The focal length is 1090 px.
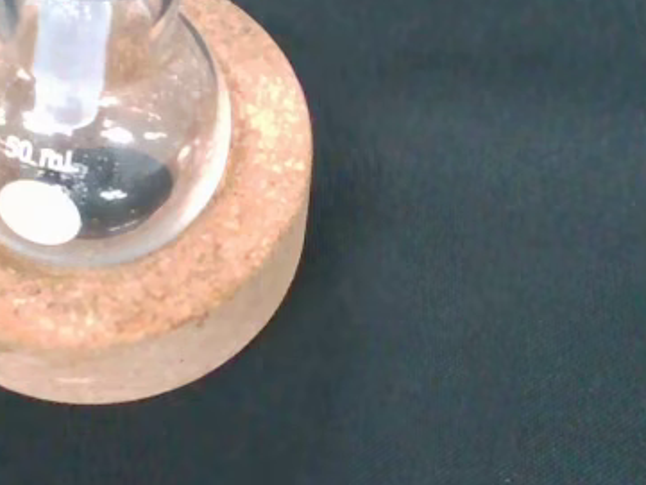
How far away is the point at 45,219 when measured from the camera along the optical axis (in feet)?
0.749

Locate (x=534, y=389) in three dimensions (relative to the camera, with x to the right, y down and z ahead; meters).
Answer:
(0.050, 0.035, 0.263)

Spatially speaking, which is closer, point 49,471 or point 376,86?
point 49,471

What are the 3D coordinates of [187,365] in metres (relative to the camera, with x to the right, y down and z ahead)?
(-0.031, 0.028, 0.250)

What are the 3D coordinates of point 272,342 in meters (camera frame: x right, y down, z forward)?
(-0.012, 0.024, 0.265)

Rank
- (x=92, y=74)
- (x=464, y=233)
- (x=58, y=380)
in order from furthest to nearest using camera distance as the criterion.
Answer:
(x=464, y=233) → (x=58, y=380) → (x=92, y=74)

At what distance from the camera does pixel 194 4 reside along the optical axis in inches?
10.48

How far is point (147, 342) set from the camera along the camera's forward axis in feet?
0.763

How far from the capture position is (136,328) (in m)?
0.230

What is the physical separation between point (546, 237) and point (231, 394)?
9.1cm

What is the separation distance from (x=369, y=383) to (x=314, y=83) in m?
0.088

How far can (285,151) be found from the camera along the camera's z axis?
0.249 meters

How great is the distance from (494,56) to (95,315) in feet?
0.462

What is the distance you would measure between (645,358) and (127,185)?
13.2cm

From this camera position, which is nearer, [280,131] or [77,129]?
[77,129]

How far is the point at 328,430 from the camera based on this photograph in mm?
255

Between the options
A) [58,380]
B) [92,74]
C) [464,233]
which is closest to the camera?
[92,74]

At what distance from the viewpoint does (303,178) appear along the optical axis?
0.247 m

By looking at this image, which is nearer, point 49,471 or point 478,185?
point 49,471

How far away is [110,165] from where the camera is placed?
225 millimetres

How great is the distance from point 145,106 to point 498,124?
0.111 meters

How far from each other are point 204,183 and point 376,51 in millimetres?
88

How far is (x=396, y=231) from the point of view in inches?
11.04
